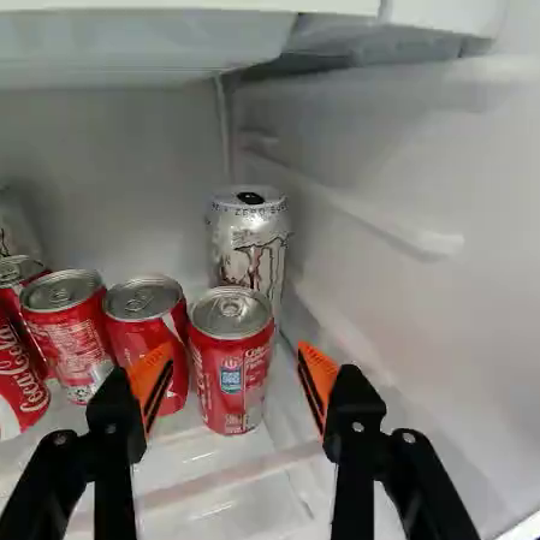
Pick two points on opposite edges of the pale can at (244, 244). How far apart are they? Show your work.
Actual size ~ 5.7 cm
Edge pixels: (210, 240), (286, 250)
Apparent size = sqrt((286 - 210)**2 + (250 - 240)**2) = 77 px
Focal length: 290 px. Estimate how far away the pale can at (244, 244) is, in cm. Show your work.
Depth = focal length * actual size / apparent size = 290 * 5.7 / 77 = 21.5 cm
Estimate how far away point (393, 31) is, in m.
0.092
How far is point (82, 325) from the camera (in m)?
0.200
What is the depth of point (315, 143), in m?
0.192
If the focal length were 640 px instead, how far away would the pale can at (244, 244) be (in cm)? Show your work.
Depth = focal length * actual size / apparent size = 640 * 5.7 / 77 = 47.4 cm
